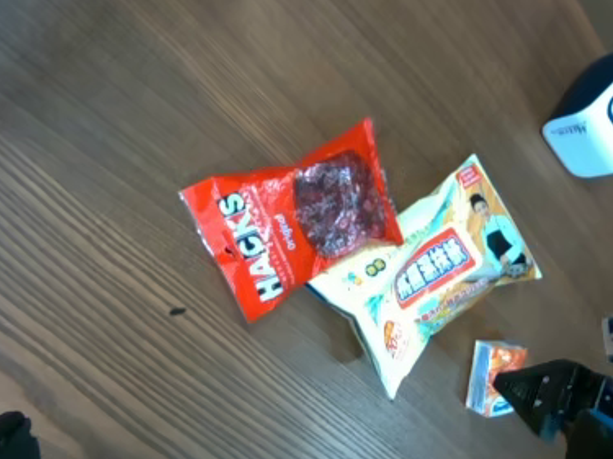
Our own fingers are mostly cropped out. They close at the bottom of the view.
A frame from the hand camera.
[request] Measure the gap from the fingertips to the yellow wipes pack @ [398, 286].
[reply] 380 millimeters in a straight line.
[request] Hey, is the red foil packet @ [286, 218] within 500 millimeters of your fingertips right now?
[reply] yes
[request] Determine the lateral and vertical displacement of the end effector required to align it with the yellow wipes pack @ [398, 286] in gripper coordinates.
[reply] It's 82 millimeters right and 160 millimeters down in the gripper's frame.
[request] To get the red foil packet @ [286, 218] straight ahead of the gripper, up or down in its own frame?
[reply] To aim directly at the red foil packet @ [286, 218], the end effector must shift, in its own frame, down.
